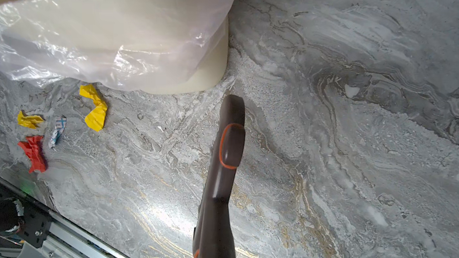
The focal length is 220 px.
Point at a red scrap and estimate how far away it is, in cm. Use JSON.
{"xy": [30, 146], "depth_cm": 49.3}
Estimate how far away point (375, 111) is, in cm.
32.8
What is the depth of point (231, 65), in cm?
39.2
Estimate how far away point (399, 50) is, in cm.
32.4
